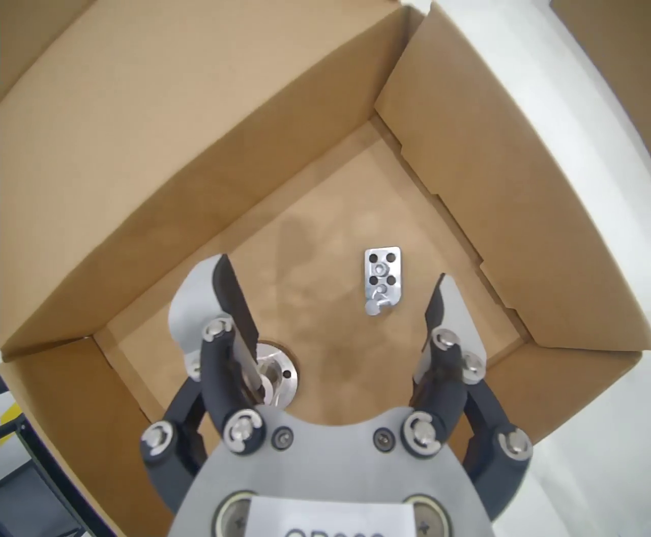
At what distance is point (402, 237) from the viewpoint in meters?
0.187

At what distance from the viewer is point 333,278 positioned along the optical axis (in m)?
0.190

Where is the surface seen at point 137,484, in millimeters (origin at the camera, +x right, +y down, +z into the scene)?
(-123, 150, 155)

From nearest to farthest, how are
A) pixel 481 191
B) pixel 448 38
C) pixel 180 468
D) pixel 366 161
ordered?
pixel 180 468
pixel 448 38
pixel 481 191
pixel 366 161

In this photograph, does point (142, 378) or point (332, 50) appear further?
point (142, 378)

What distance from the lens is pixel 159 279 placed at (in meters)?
0.202

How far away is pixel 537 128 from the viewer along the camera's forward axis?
109mm

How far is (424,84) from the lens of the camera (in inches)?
5.60

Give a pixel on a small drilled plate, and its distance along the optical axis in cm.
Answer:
(383, 280), 18.7 cm

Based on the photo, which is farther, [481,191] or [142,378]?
[142,378]

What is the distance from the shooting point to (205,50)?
13.1 centimetres

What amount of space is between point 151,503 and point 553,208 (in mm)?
310

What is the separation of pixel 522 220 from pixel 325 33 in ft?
0.503

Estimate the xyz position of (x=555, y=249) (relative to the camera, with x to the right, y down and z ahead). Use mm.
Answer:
(139, -12, 132)

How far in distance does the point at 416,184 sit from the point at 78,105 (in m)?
0.243

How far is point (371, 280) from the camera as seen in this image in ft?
0.616

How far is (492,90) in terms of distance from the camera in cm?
11.4

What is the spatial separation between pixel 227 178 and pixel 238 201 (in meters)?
0.030
